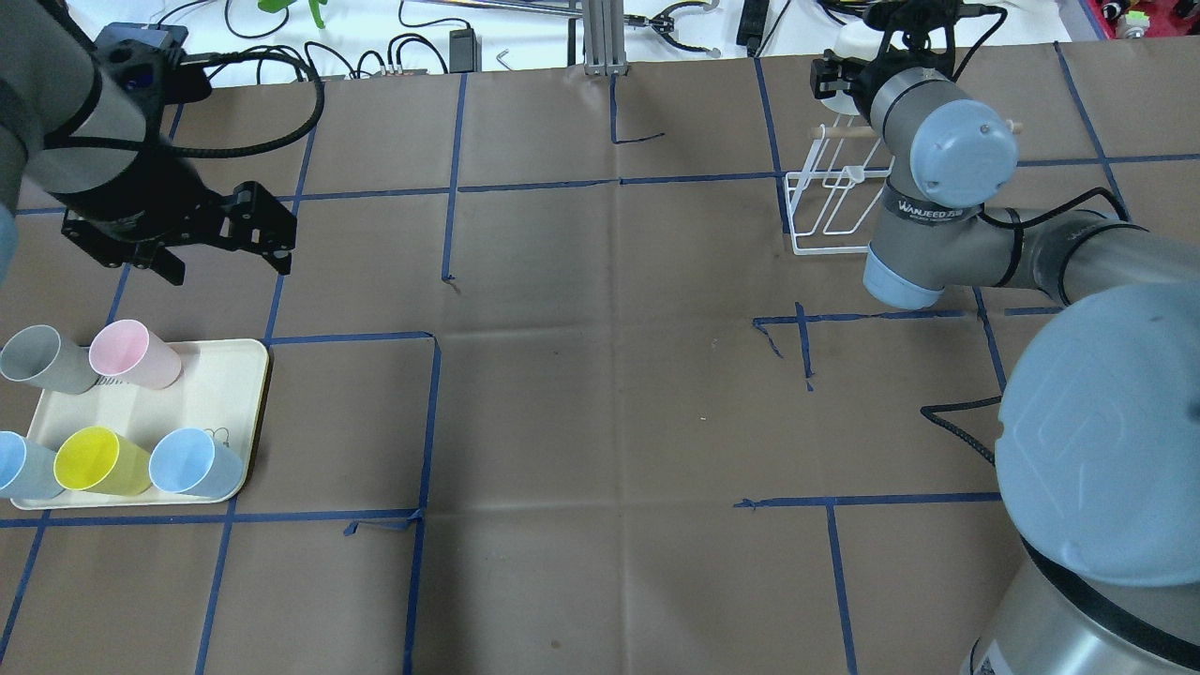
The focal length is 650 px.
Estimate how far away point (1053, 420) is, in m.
0.276
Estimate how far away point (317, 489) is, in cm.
81.0
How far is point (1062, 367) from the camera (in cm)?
27.5
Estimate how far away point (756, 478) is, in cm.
79.4
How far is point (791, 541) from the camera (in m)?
0.763
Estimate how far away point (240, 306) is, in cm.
93.3
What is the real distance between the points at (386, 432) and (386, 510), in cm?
9.9
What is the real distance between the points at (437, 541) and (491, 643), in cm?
13.2
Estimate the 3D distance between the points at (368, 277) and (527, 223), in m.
0.240
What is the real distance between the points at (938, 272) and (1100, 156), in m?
0.582
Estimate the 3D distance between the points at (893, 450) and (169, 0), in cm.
155.7
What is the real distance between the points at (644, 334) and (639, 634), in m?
0.366
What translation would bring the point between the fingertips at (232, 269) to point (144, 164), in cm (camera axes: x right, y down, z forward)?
2.9, -5.1, -15.0
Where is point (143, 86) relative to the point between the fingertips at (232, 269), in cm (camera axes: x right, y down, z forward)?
2.2, -10.5, -14.1
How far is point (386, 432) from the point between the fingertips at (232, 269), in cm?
33.1
